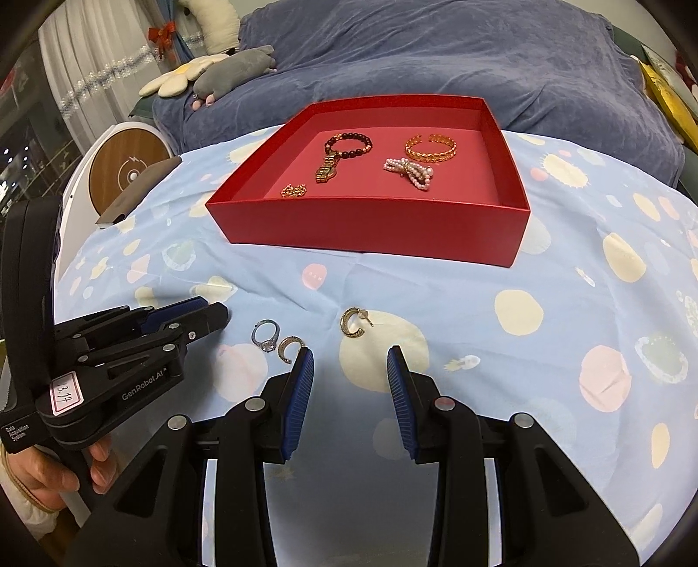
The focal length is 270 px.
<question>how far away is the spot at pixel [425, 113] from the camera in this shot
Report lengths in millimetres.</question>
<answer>Its depth is about 288 millimetres.</answer>
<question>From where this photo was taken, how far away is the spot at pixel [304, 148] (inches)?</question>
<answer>12.8 inches.</answer>
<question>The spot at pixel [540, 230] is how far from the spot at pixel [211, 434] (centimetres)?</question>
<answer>It's about 24.3 centimetres.</answer>
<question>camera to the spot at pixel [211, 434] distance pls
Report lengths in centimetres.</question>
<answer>6.2 centimetres, roughly.</answer>
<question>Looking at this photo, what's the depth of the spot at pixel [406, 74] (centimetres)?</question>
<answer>It's 59.4 centimetres away.</answer>
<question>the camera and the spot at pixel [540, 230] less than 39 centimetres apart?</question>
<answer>yes</answer>
